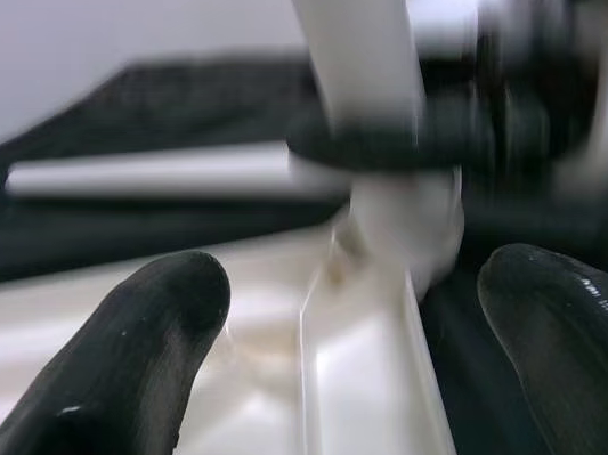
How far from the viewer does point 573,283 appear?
0.070m

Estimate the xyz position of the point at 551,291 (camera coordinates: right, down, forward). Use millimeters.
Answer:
(40, 10, 73)

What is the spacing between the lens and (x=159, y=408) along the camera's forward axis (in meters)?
0.067

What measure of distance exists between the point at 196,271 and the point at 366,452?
0.107m

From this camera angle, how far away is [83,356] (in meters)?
0.061

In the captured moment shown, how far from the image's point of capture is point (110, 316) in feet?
0.223

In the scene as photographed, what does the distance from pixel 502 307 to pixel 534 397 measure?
0.018 metres

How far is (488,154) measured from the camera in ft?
0.498

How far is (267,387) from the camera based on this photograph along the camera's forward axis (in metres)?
0.190

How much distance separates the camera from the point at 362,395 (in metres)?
0.177

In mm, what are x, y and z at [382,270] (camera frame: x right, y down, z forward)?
(38, 21, 220)

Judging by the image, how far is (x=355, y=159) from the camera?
6.48 inches

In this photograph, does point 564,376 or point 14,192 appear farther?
point 14,192

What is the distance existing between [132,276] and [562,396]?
0.241ft

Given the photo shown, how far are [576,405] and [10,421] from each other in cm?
7.8

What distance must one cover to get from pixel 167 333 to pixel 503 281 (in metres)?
0.063

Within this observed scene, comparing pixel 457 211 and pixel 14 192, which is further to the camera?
pixel 14 192

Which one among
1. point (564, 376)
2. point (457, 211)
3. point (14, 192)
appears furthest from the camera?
point (14, 192)

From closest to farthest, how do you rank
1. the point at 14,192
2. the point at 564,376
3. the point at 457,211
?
the point at 564,376 < the point at 457,211 < the point at 14,192

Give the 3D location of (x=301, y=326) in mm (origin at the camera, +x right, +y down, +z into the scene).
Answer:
(-1, 45, 210)

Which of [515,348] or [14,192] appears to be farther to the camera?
[14,192]

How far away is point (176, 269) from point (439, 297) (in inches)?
6.35

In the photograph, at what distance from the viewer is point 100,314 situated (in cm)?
6.9
